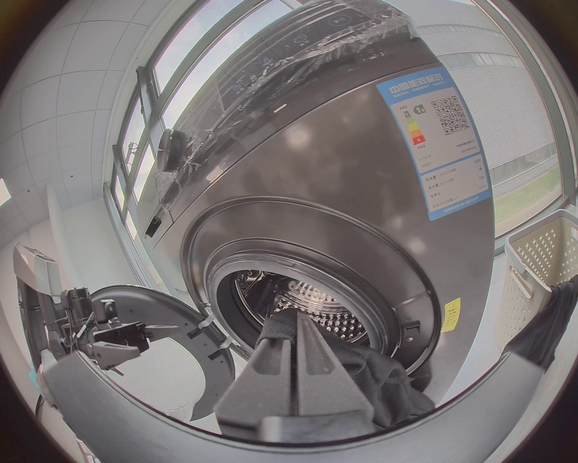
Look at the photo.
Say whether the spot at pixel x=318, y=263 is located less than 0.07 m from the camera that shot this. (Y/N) N.
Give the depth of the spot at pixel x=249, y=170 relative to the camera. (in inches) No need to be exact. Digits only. 6
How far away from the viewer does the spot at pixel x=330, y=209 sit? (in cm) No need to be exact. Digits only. 13
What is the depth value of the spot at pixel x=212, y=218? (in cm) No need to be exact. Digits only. 19
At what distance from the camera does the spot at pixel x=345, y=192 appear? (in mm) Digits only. 118
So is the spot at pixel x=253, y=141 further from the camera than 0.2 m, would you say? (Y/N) N.
